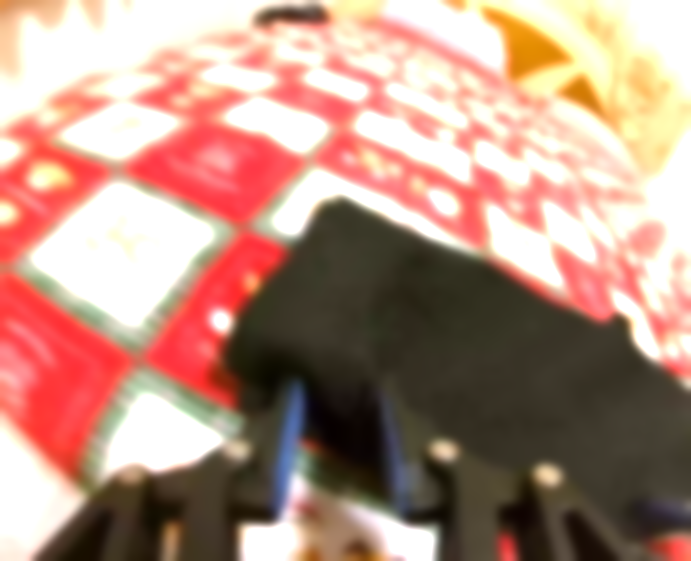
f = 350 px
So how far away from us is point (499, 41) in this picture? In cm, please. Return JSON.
{"estimate_cm": 117.1}

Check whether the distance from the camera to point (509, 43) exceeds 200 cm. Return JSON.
{"estimate": false}

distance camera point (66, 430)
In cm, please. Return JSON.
{"estimate_cm": 9.2}

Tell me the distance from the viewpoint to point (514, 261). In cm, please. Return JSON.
{"estimate_cm": 26.0}

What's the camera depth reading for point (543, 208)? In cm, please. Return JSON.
{"estimate_cm": 36.0}

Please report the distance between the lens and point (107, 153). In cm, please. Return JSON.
{"estimate_cm": 19.0}

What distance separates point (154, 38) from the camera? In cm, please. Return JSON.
{"estimate_cm": 102.5}

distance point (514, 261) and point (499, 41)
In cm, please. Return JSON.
{"estimate_cm": 148.5}

